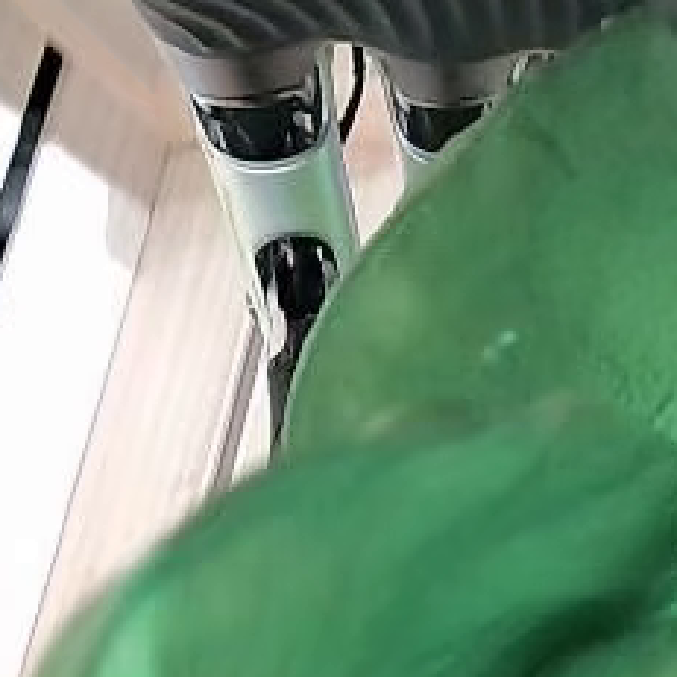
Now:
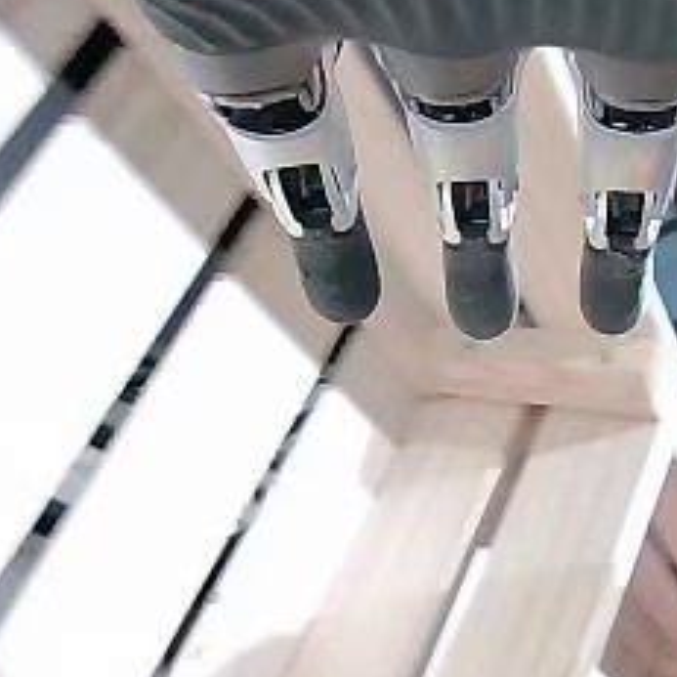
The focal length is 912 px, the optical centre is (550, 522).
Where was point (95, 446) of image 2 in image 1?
out of view
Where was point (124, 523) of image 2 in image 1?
out of view
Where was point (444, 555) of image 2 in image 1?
[229, 340]
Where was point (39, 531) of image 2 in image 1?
out of view
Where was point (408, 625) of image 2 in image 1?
[202, 419]
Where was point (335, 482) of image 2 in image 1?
[79, 265]
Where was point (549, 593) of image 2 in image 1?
hidden
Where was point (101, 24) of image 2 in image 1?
out of view
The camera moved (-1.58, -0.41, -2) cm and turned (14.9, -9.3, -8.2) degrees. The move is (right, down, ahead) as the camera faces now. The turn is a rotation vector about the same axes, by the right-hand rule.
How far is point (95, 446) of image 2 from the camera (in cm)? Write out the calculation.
Same point in image 1: out of view, so can't triangulate
Depth by eye ~ 33.7 cm
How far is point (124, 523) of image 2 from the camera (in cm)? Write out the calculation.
Same point in image 1: out of view, so can't triangulate
Depth by eye ~ 35.4 cm
